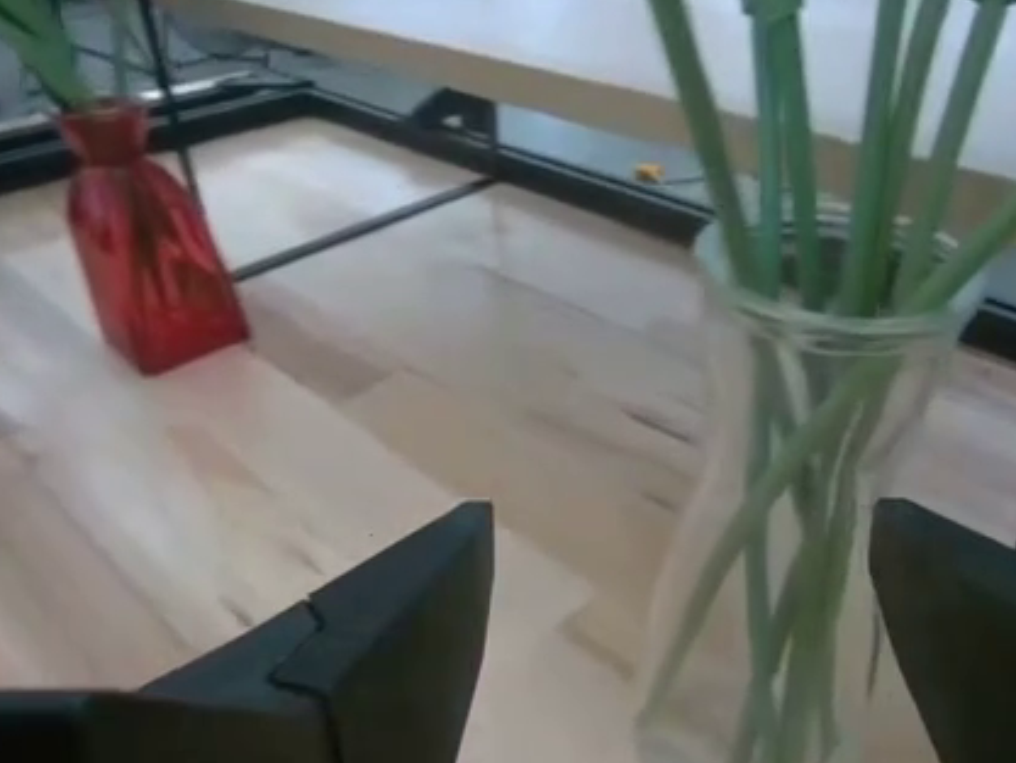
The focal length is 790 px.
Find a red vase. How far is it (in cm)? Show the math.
Location: (159, 283)
Endpoints: (101, 107), (186, 362)
Span in pixels = √((186 − 101)² + (362 − 107)²) = 269 px
Real span ≈ 10.9 cm
Depth = focal length × real span ÷ span in pixels = 790 × 10.9 ÷ 269 = 32.0 cm
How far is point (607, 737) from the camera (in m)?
0.212
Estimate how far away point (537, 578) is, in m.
0.257
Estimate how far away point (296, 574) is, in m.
0.257
